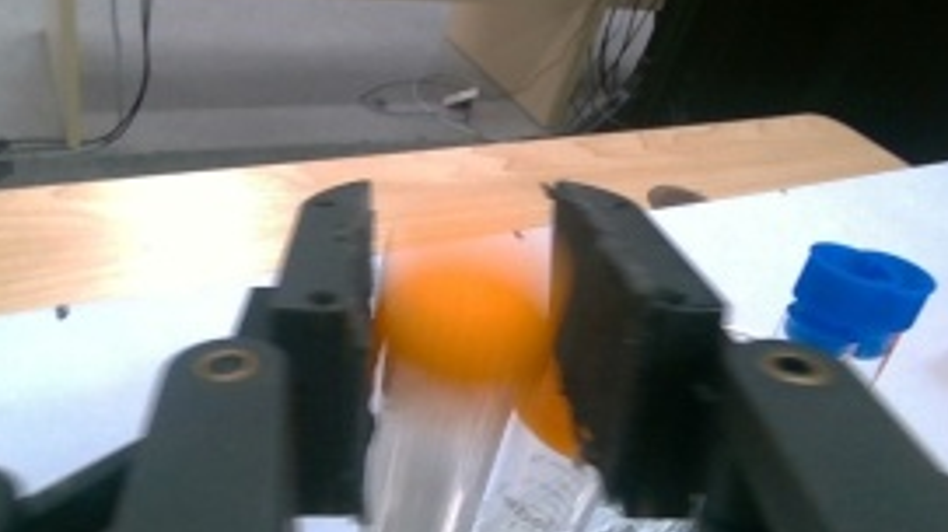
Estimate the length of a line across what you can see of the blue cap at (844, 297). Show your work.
Physical size ≈ 2.5 cm
Edge pixels: (800, 283), (916, 321)
Size in the image = √((916 - 800)² + (321 - 283)²) = 122 px
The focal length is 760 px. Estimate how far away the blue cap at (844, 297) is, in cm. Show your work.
Depth = focal length · physical size / size in the image = 760 · 2.5 / 122 = 15.6 cm
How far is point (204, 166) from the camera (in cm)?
154.8
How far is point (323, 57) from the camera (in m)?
2.071
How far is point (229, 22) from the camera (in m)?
2.139
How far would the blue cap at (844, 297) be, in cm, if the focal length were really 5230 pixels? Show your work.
Depth = focal length · physical size / size in the image = 5230 · 2.5 / 122 = 107.2 cm
